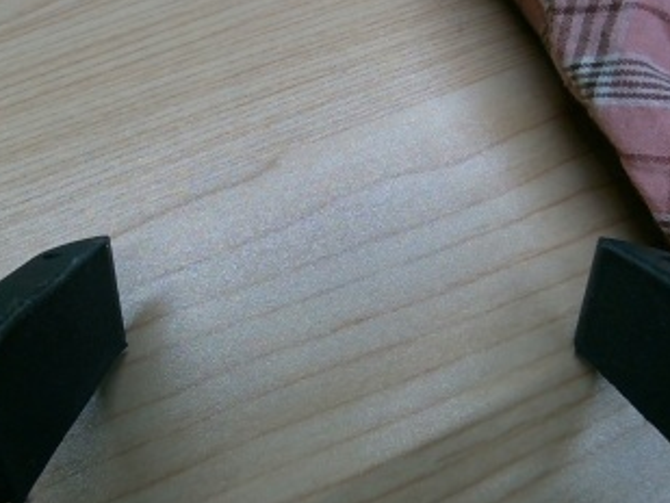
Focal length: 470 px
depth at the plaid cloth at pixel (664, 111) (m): 0.09
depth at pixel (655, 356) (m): 0.07
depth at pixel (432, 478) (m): 0.09
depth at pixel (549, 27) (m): 0.10
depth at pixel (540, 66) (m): 0.13
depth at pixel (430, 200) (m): 0.11
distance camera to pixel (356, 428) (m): 0.09
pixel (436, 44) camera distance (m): 0.13
